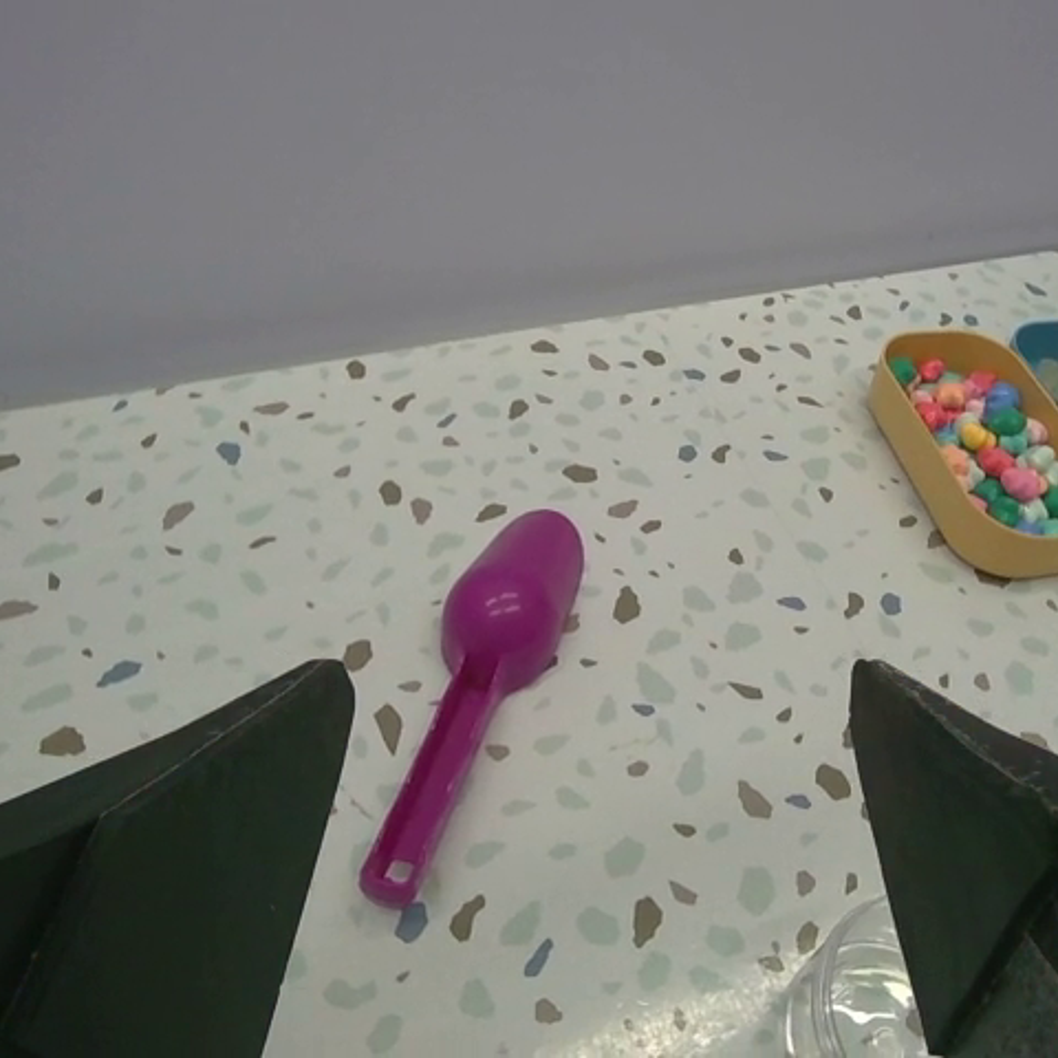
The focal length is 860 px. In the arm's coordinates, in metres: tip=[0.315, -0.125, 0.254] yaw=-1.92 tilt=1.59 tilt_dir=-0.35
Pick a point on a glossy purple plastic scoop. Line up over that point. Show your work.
Glossy purple plastic scoop: pixel (510, 605)
Where the gripper would land: (570, 1034)
Gap right in the image ≈ -0.038 m
Gap up in the image ≈ 0.170 m
Image right, in the arm's axes = (cos(yaw), sin(yaw)) = (cos(-1.92), sin(-1.92)) = (-0.342, -0.940)
Image up, in the arm's axes = (-sin(yaw), cos(yaw)) = (0.940, -0.342)
Move = gap right × image right + gap up × image up = -0.038 × (-0.342, -0.940) + 0.170 × (0.940, -0.342) = (0.173, -0.022) m
Goal = tip + move = (0.315, -0.125) + (0.173, -0.022) = (0.488, -0.147) m
Length of the move = √(0.173² + (-0.022)²) = 0.174 m
Already lined up (within 0.02 m)? 0.174 ≥ 0.02, so no
